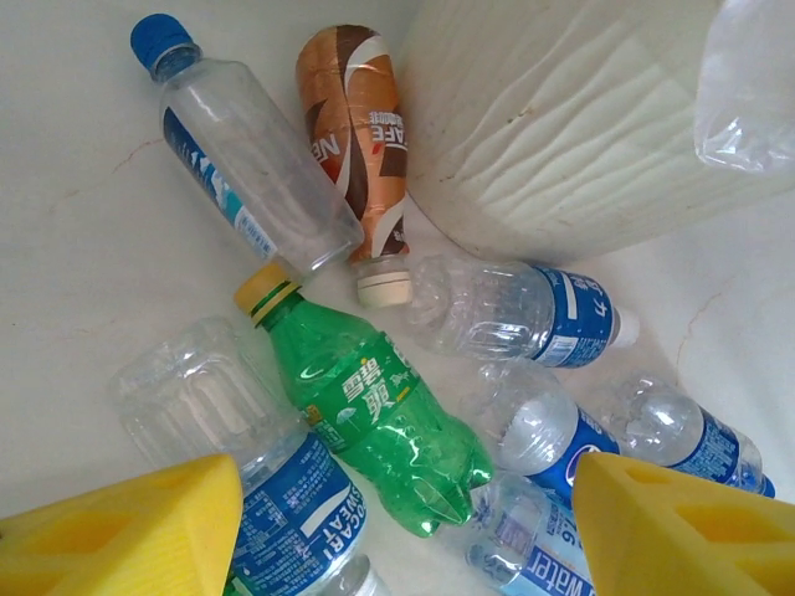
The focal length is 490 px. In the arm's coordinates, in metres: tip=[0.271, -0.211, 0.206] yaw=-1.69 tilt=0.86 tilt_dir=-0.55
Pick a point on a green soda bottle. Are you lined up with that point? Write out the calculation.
Green soda bottle: at (363, 397)
Going straight down, the gripper lands at: (272, 467)
Error right in the picture ≈ 0.042 m
Error up in the picture ≈ 0.031 m
Picture right, in the arm's axes = (cos(yaw), sin(yaw)) = (cos(-1.69), sin(-1.69)) = (-0.119, -0.993)
Picture up, in the arm's axes = (-sin(yaw), cos(yaw)) = (0.993, -0.119)
Move = error right × picture right + error up × picture up = 0.042 × (-0.119, -0.993) + 0.031 × (0.993, -0.119) = (0.026, -0.045) m
New position = tip + move = (0.271, -0.211) + (0.026, -0.045) = (0.297, -0.256) m
Distance to move = √(0.026² + (-0.045)²) = 0.052 m
Lined up (within 0.02 m)? 0.052 ≥ 0.02, so no
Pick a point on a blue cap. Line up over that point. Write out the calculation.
Blue cap: at (155, 34)
Going straight down, the gripper lands at: (272, 467)
Error right in the picture ≈ -0.073 m
Error up in the picture ≈ 0.217 m
Picture right, in the arm's axes = (cos(yaw), sin(yaw)) = (cos(-1.69), sin(-1.69)) = (-0.119, -0.993)
Picture up, in the arm's axes = (-sin(yaw), cos(yaw)) = (0.993, -0.119)
Move = error right × picture right + error up × picture up = -0.073 × (-0.119, -0.993) + 0.217 × (0.993, -0.119) = (0.224, 0.047) m
New position = tip + move = (0.271, -0.211) + (0.224, 0.047) = (0.495, -0.164) m
Distance to move = √(0.224² + 0.047²) = 0.229 m
Lined up before moving (within 0.02 m)? 0.229 ≥ 0.02, so no
